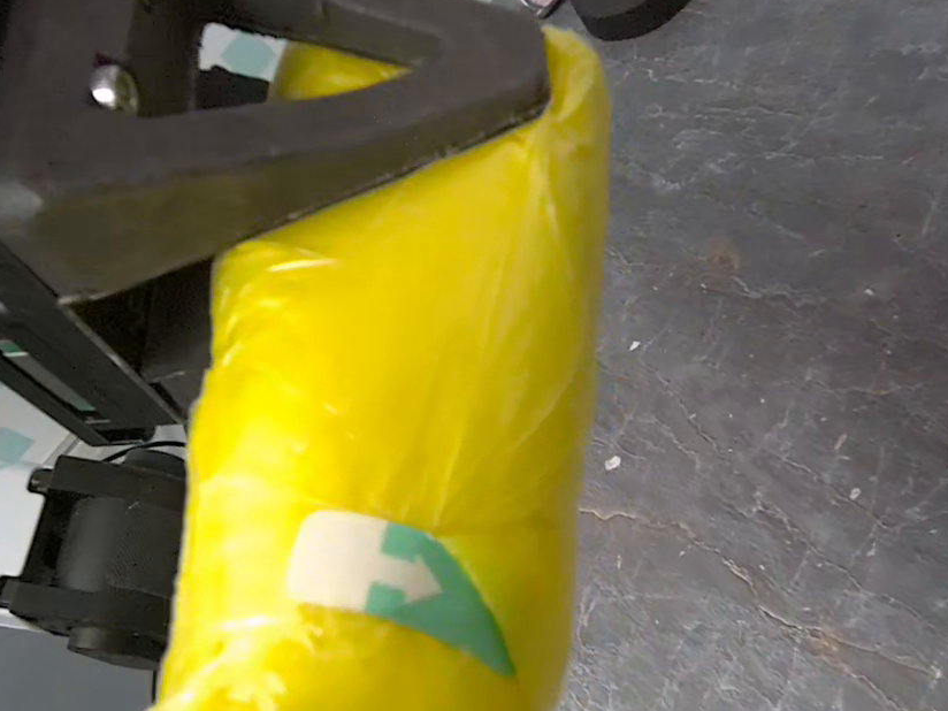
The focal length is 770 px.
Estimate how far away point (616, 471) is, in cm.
37.3
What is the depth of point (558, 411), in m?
0.113
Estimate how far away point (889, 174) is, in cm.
35.4
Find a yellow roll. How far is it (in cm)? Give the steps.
Location: (381, 503)
Endpoints: (189, 471), (577, 538)
Size in pixels = √((577 - 189)² + (538 - 471)²) = 394 px
True size ≈ 5.5 cm
Distance from the camera = focal length · true size / size in pixels = 770 · 5.5 / 394 = 10.7 cm
